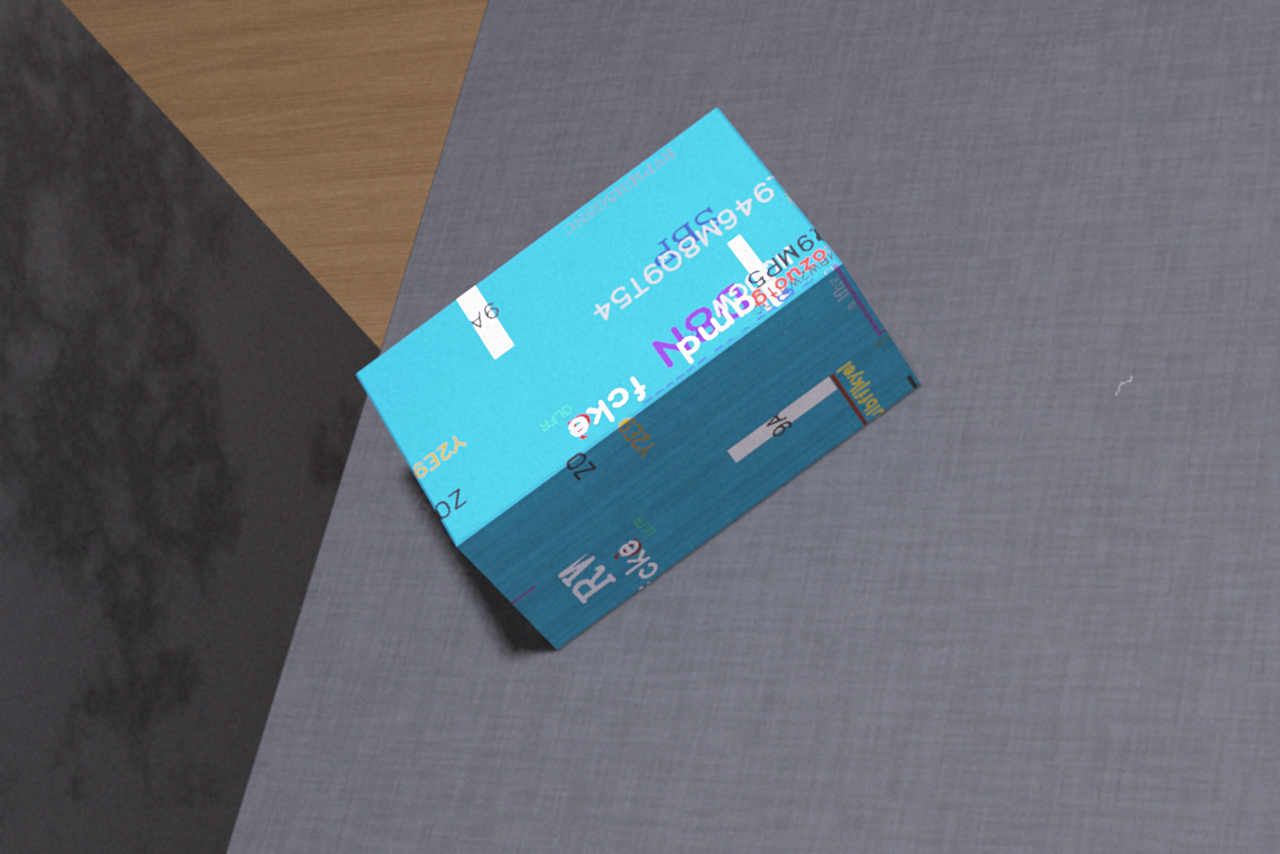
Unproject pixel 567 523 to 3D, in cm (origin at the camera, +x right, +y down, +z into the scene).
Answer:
(-2.1, 2.8, 80.2)

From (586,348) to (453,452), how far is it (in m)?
0.048

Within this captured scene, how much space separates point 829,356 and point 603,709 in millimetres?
122

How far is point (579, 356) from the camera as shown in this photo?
0.803 metres

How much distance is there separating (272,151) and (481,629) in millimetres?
1458

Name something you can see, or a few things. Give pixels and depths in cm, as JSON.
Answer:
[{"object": "box", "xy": [635, 380], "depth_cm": 79.0}]

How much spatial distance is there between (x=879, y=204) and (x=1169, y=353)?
0.117m

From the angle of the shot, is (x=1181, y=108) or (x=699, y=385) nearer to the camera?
(x=699, y=385)

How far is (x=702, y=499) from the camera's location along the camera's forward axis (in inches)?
32.33

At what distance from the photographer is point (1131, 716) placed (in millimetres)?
747

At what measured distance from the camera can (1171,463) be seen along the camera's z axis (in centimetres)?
78.2

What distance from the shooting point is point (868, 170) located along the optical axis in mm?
883

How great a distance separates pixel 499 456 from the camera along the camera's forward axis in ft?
2.614

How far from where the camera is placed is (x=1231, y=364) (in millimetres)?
790

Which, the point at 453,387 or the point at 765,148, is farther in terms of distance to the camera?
the point at 765,148

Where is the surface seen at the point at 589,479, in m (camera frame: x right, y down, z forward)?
(-0.014, 0.015, 0.794)

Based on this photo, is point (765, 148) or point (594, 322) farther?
point (765, 148)

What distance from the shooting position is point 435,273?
3.083ft
